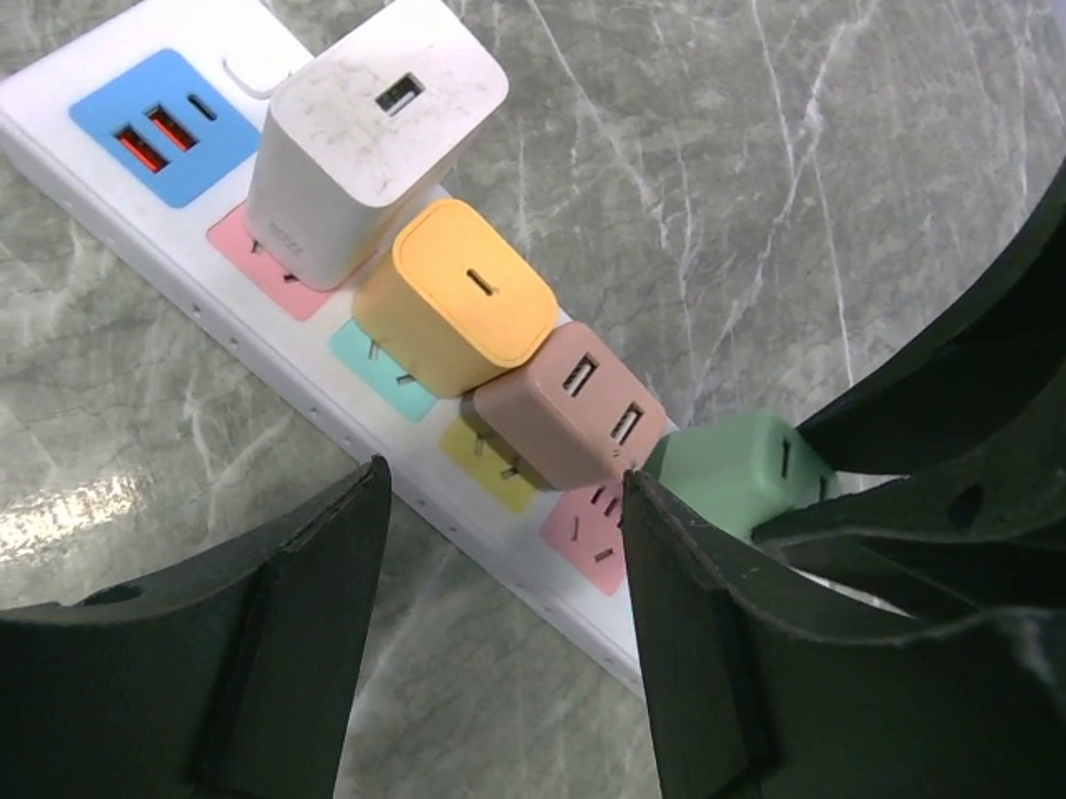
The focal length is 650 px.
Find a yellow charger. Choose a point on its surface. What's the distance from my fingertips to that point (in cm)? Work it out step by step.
Where the fingertips would meet: pixel (504, 481), depth ≈ 14.9 cm
Yellow charger: pixel (458, 300), depth ≈ 15.5 cm
Forward = object depth − fingertip depth = 15.5 − 14.9 = 0.6 cm
Right of the fingertips ≈ -1.1 cm
Down from the fingertips ≈ -4.2 cm
Straight-line distance = √(forward² + right² + down²) = √(0.6² + (-1.1)² + (-4.2)²) = 4.4 cm
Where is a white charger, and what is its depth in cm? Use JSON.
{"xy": [375, 133], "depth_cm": 13.7}
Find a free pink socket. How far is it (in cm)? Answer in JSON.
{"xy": [587, 536], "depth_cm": 20.8}
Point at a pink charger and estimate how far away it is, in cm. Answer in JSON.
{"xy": [567, 408], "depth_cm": 16.0}
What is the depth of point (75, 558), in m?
0.170
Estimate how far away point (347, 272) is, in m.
0.173
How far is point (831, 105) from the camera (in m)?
0.364
